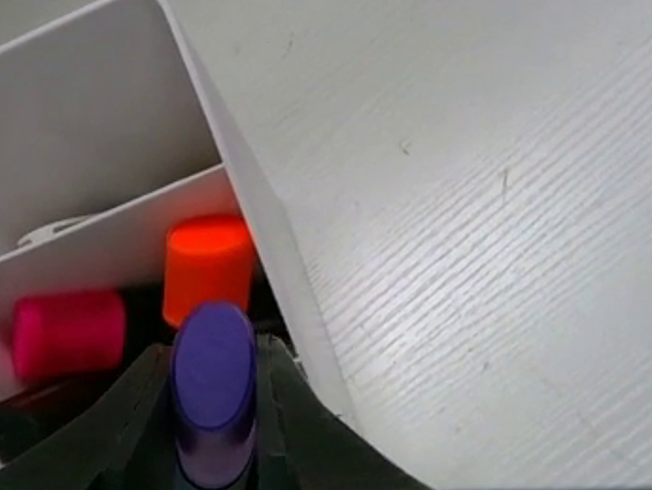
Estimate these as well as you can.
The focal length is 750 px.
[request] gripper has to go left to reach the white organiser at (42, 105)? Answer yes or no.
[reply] Yes
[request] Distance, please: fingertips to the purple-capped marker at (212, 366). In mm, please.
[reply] That's about 18 mm.
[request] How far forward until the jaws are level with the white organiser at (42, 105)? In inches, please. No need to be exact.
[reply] 4 in.
